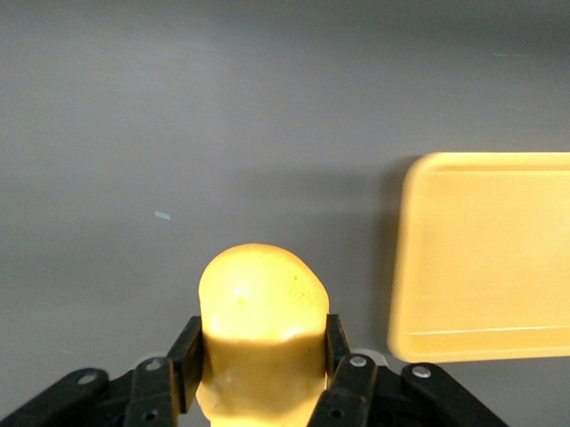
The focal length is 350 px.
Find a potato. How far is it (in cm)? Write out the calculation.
Location: (264, 294)
Endpoints: (202, 334), (325, 337)
Size in the image = √((325 − 202)² + (337 − 334)²) = 123 px
True size ≈ 5.0 cm
Distance from the camera = focal length × true size / size in the image = 350 × 5.0 / 123 = 14.2 cm
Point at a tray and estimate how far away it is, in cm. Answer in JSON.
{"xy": [484, 258], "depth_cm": 41.6}
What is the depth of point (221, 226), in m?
0.385
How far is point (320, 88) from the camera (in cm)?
35.3
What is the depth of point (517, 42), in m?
0.353
